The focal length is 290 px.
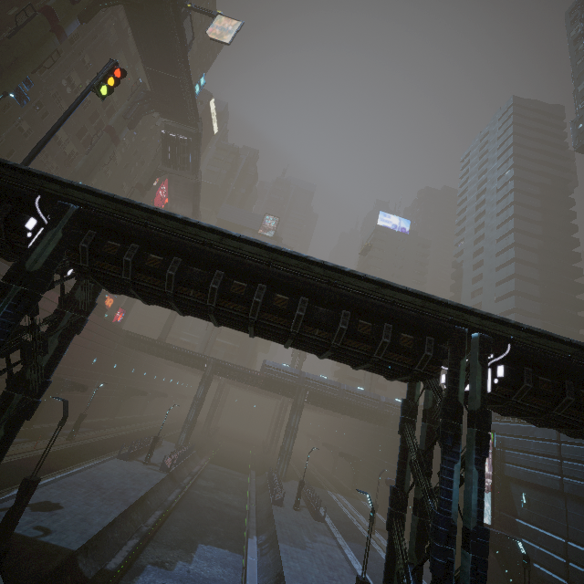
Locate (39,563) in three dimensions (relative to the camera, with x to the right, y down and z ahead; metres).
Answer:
(-9.99, 10.75, 11.56)

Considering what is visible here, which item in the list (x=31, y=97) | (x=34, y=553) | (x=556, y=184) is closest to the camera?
(x=34, y=553)

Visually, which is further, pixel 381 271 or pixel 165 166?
pixel 381 271

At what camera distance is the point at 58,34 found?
24.1 meters

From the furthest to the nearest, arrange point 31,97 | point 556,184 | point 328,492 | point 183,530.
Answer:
1. point 556,184
2. point 328,492
3. point 31,97
4. point 183,530

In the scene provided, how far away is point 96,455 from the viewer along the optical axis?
2589 centimetres

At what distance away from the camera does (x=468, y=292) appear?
56562 mm

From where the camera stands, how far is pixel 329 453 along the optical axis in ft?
208

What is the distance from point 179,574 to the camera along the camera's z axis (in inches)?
604

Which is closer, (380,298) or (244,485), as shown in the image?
(380,298)

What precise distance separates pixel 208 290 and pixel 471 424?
886 centimetres

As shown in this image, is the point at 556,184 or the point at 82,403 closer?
the point at 82,403

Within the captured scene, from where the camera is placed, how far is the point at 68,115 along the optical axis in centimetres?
1446

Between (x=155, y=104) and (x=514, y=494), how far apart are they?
52520 millimetres

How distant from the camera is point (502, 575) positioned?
19.2m

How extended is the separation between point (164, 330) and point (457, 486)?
4675 cm

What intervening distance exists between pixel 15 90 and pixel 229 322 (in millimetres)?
29702

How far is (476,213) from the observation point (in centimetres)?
6228

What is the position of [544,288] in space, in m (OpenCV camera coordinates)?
(39.67, -0.50, 45.91)

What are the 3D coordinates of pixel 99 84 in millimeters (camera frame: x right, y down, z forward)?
(-9908, -10708, 15062)

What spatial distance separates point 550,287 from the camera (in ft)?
157

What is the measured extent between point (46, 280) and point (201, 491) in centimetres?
2824

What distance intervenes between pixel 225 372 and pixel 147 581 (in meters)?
27.8
